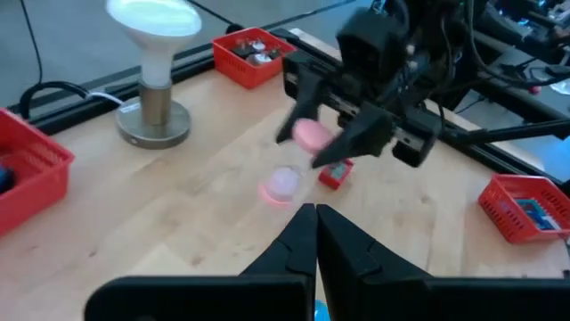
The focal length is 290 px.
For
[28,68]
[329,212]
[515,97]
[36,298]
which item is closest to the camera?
[329,212]

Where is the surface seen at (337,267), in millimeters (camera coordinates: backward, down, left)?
(-74, 27, -13)

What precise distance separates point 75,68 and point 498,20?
2124mm

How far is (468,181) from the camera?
0.557 meters

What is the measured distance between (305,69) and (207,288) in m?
0.295

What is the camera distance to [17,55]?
1.657 metres

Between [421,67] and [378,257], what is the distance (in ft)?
1.005

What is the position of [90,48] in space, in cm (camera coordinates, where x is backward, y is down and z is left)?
(-192.7, -77.6, 133.0)

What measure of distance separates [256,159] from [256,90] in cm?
18.8

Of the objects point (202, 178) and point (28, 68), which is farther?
point (28, 68)

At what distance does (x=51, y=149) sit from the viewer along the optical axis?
11.35 inches

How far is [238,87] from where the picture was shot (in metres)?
0.553

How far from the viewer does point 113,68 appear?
185.1 centimetres

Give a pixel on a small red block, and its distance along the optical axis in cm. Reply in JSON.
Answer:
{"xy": [335, 173], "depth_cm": 44.2}

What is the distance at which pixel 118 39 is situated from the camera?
209.2 centimetres

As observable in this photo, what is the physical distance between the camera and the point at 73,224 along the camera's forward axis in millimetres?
293

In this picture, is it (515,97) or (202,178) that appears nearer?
(202,178)

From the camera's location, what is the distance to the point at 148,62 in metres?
0.336
